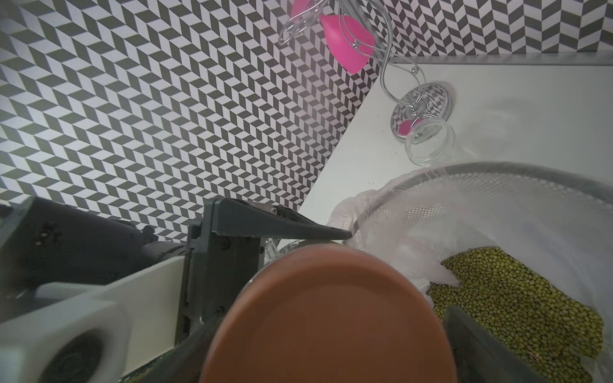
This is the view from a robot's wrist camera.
[request] does the gripper need to shift left to line up with the orange lid at pixel column 279, row 337
(yes/no)
[reply] yes
